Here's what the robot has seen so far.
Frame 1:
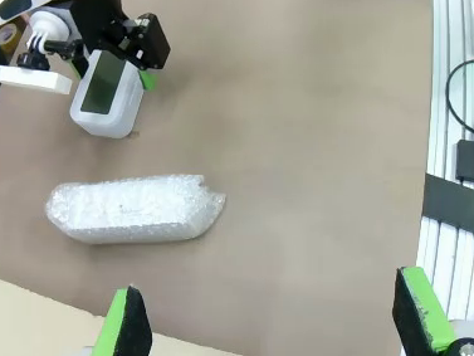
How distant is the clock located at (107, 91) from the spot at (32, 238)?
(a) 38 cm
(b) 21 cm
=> b
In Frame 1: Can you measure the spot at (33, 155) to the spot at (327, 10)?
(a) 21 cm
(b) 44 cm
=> b
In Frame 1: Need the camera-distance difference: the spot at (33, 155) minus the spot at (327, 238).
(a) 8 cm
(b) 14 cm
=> a
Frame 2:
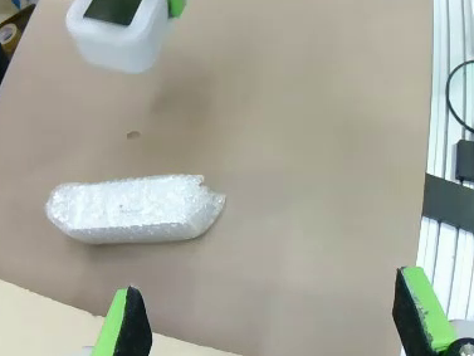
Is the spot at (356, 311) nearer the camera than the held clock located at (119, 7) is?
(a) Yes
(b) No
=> b
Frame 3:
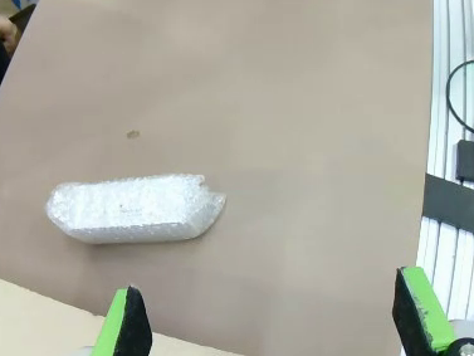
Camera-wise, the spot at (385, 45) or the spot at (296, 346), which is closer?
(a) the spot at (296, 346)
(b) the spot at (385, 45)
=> a
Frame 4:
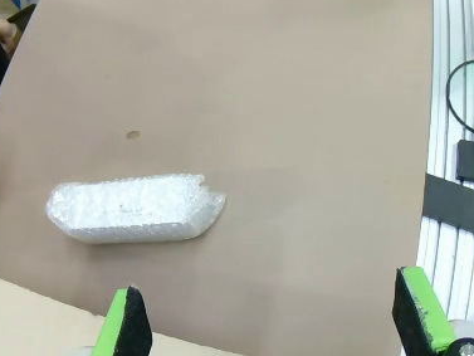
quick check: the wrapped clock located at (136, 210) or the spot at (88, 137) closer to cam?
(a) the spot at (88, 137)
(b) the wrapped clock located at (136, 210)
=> b
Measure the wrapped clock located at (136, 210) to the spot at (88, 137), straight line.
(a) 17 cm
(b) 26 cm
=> a
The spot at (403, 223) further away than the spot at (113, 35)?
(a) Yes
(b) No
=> b
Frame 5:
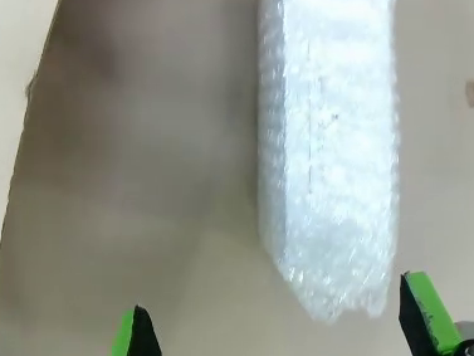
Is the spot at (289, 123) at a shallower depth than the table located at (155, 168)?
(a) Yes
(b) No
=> a
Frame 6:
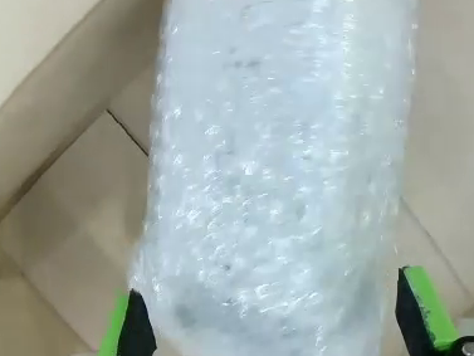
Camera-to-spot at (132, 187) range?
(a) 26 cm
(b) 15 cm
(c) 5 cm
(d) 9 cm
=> a
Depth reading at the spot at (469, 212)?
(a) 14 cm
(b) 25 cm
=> b
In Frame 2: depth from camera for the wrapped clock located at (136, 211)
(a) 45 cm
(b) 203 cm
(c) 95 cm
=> a
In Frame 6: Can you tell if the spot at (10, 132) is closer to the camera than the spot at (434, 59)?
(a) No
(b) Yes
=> b
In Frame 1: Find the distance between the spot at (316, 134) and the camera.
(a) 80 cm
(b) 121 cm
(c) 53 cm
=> c
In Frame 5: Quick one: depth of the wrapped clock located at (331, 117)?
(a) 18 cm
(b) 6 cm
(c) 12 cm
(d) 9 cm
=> a
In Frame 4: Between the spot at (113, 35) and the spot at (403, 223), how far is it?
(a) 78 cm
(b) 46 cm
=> b
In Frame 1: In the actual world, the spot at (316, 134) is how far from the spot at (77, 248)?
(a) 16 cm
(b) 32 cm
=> b
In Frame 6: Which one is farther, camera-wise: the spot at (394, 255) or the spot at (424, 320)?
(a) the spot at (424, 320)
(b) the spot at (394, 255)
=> b
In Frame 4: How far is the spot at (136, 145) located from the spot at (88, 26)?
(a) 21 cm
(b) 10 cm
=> a
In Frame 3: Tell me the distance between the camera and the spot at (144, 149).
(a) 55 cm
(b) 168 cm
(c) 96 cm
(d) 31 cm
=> a
